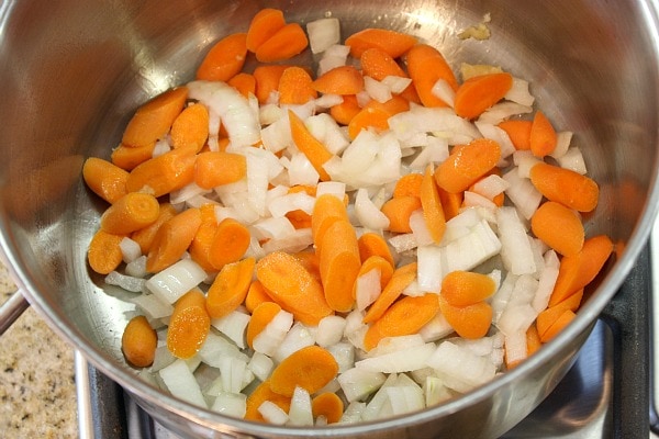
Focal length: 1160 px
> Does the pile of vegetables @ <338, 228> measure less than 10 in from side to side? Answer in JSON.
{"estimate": true}
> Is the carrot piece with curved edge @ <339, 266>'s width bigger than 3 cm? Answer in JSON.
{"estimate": false}
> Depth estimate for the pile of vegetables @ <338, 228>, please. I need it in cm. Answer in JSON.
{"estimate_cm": 46.5}
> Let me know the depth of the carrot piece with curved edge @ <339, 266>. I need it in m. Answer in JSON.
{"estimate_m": 0.457}
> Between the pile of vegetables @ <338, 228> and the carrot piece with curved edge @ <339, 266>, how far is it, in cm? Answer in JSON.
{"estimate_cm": 1.6}
